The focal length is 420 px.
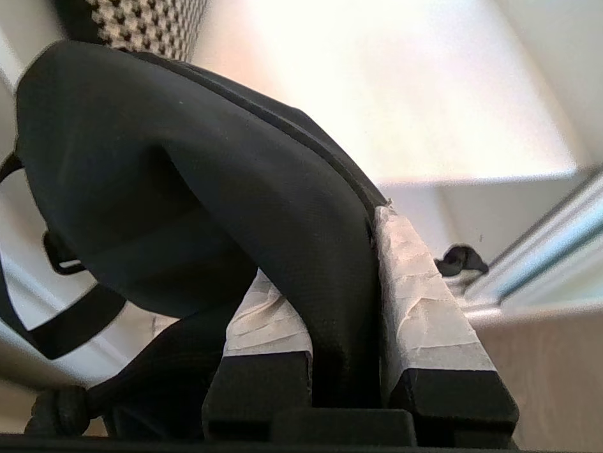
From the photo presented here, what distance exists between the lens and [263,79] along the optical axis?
72.3cm

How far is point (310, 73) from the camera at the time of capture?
0.746m

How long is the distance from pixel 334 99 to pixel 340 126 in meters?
0.065

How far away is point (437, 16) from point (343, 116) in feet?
1.329

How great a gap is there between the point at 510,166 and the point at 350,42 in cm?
38.4

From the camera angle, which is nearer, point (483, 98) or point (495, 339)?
point (483, 98)

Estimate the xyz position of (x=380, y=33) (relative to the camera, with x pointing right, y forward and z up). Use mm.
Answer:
(160, 840, 390)

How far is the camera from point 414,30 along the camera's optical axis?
2.820 feet

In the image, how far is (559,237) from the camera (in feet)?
2.499

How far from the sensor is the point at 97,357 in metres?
0.654

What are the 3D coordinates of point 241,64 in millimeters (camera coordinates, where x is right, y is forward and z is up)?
(-107, 739, 287)

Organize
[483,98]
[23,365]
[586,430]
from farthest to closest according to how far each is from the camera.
[586,430] → [483,98] → [23,365]

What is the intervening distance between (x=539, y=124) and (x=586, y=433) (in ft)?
2.546

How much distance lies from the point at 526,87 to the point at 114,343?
0.863 metres

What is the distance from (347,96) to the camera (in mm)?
723

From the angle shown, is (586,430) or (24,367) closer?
(24,367)

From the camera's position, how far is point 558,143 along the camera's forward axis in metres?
0.714

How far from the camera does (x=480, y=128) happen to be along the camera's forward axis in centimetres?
71.3

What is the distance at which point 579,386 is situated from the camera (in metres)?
1.048

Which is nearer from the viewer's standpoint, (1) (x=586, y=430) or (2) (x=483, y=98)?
(2) (x=483, y=98)

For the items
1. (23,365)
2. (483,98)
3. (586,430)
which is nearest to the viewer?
(23,365)

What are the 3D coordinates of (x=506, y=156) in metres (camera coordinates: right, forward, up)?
(0.339, 0.682, 0.116)

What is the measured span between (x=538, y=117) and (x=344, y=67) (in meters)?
0.364
